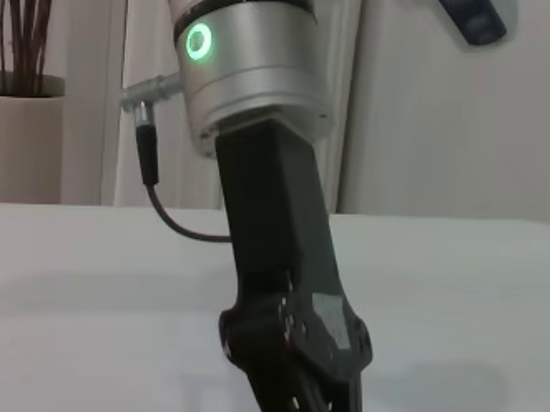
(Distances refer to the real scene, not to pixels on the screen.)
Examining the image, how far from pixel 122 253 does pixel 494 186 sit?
552mm

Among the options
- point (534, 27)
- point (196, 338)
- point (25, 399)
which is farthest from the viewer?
point (534, 27)

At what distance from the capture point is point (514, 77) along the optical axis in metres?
1.079

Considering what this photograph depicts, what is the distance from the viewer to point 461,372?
0.550m

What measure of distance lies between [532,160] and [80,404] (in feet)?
2.177

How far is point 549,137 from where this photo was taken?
990 millimetres

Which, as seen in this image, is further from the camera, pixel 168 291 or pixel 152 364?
pixel 168 291

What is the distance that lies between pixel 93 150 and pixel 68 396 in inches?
55.95

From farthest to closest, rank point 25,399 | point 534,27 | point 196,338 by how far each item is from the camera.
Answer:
1. point 534,27
2. point 196,338
3. point 25,399

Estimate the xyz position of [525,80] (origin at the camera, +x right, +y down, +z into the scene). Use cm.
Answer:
(26.2, -13.1, 105.0)

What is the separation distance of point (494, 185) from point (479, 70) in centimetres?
14.9

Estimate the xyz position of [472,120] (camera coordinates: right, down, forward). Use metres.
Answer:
(0.233, -0.101, 1.186)

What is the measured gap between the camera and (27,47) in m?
2.197

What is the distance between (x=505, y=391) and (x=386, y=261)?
20.1cm

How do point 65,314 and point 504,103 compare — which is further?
point 504,103

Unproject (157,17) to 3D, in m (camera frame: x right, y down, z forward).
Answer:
(-0.189, -0.303, 1.633)

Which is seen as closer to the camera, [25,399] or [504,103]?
[25,399]

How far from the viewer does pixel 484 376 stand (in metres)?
0.548

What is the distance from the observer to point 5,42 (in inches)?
90.35

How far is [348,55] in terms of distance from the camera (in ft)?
5.420

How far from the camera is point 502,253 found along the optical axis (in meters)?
0.767

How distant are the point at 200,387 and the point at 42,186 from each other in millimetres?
1727

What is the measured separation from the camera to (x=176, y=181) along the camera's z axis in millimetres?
1700
